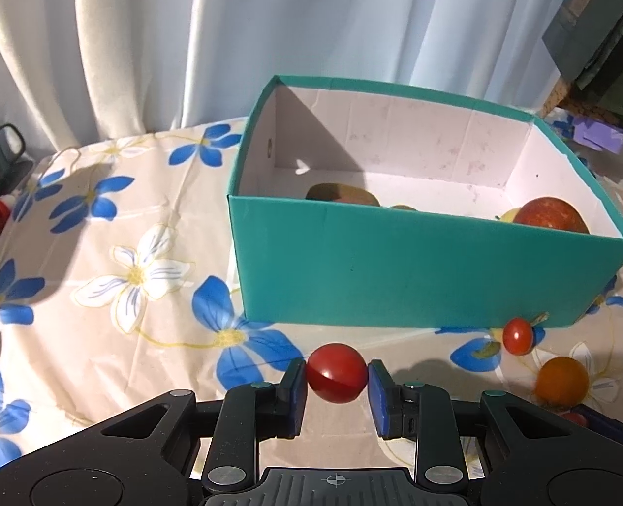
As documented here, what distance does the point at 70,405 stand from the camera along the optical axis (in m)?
0.20

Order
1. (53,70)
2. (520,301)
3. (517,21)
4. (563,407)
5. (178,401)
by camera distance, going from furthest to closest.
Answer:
(517,21) > (53,70) > (520,301) > (563,407) > (178,401)

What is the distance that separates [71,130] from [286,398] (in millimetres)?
520

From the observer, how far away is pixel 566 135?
0.59 metres

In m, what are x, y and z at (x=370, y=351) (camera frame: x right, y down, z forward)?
(0.041, 0.067, 0.245)

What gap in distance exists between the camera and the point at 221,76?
1.414ft

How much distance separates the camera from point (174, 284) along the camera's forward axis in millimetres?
274

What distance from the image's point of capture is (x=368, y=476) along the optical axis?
0.06 meters

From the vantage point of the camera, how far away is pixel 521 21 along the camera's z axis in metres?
0.45

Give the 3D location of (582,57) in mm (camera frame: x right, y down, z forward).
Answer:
(344, -266, 331)

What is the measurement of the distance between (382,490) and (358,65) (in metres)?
0.55

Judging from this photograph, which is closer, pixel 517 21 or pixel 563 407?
pixel 563 407

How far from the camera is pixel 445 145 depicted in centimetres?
37.2

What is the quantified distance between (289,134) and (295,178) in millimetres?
47

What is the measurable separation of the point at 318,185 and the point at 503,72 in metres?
0.47

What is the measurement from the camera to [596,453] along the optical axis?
0.05 m

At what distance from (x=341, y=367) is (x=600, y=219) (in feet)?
0.85

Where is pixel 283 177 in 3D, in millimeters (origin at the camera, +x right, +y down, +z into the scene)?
(-30, -80, 384)

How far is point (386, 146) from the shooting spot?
1.236 ft

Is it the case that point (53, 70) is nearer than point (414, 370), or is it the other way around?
point (414, 370)

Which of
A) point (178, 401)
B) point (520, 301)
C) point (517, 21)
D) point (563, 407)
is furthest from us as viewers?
point (517, 21)

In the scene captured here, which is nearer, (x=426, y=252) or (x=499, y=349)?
(x=426, y=252)

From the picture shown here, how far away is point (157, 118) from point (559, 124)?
713 mm
